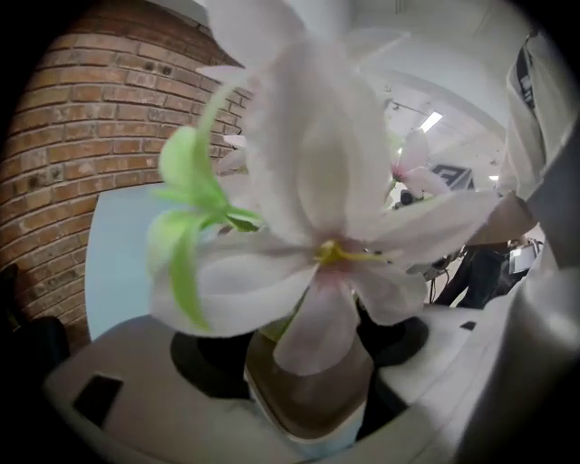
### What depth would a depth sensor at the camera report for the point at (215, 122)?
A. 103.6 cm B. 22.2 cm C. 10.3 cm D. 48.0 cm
D

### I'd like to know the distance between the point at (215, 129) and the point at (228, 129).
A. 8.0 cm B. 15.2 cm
A

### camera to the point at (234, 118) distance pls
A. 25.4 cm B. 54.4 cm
B

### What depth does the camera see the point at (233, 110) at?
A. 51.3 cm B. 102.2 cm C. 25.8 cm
A

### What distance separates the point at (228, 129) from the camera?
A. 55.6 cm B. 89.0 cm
A

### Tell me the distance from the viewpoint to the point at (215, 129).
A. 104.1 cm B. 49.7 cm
B

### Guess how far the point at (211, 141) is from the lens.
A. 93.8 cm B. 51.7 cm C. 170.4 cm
B

